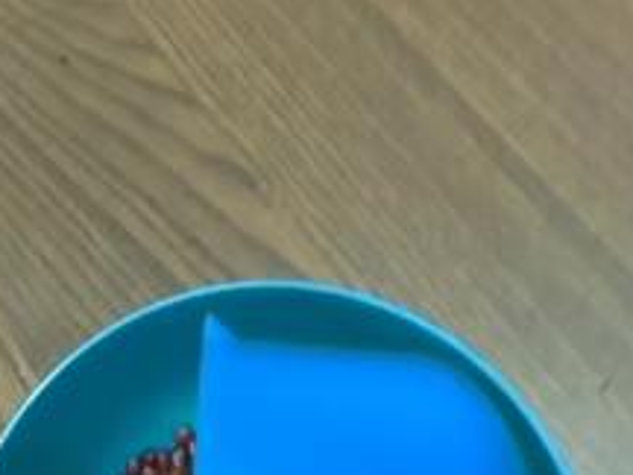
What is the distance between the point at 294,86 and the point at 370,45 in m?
0.04

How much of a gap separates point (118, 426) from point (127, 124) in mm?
164

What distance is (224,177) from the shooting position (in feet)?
1.32

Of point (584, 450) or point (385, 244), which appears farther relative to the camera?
point (385, 244)

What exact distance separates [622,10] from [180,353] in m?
0.26

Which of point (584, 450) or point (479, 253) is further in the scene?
point (479, 253)

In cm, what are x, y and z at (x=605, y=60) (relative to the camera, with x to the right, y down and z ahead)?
(11.8, -7.3, 41.4)

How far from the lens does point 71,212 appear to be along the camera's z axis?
39.8 centimetres

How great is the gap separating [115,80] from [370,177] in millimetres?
124

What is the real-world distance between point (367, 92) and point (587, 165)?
0.309 feet

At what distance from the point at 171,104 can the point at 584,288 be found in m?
0.19

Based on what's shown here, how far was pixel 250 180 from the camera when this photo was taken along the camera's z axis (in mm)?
400

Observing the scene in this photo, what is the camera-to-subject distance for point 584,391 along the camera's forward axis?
35.8cm

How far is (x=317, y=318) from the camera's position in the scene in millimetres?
277

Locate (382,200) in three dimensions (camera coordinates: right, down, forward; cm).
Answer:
(2.6, -1.4, 39.3)

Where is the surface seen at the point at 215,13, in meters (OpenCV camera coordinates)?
(-0.047, -0.102, 0.436)

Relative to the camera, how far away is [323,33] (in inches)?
16.86

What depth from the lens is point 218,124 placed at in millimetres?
412

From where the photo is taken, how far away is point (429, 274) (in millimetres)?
380

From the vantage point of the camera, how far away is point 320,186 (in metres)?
0.40
